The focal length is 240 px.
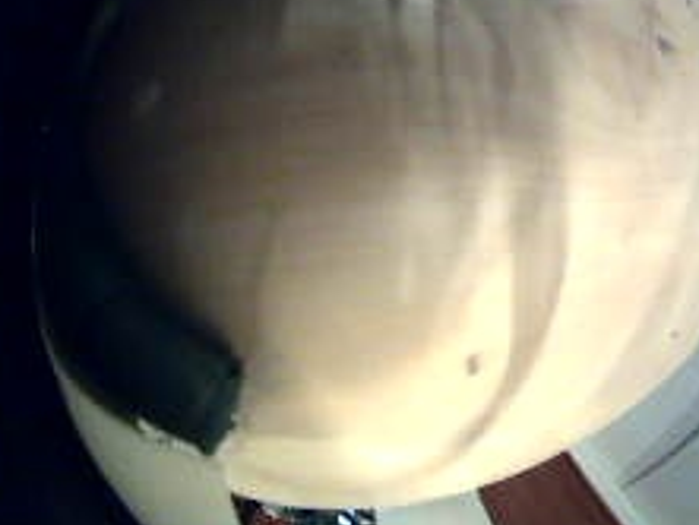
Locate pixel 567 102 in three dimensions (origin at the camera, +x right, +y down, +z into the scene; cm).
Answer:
(3.7, -3.0, 2.4)

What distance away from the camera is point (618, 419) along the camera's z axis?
82 mm

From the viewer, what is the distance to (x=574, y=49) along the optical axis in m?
0.019

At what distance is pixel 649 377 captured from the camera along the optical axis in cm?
6.1

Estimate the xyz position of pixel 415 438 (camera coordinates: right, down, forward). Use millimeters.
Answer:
(15, 57, 67)

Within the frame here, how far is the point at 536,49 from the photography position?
2.2 centimetres

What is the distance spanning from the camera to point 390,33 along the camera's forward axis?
26 mm

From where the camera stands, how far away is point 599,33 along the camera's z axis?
0.048ft

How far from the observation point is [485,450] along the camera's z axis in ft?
0.238

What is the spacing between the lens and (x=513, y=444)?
7.3 centimetres

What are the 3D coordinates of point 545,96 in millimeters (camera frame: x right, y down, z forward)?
(31, -30, 25)

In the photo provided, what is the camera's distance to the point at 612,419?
79 millimetres
